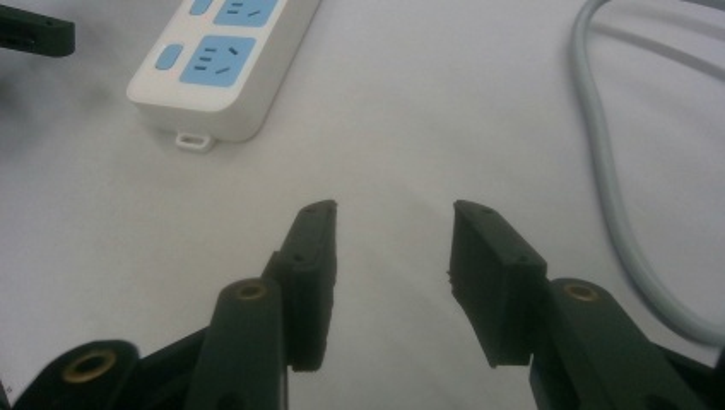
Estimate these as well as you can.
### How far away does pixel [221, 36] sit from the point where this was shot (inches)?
Around 8.0 inches.

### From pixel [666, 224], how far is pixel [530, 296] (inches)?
About 4.8 inches, straight-line.

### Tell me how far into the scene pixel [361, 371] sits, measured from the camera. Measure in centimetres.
Estimated at 14.8 centimetres.

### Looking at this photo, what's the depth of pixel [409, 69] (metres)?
It's 0.209 metres away.

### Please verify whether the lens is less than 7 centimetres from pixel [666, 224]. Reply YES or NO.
NO

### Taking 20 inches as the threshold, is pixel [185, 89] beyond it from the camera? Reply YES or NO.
NO

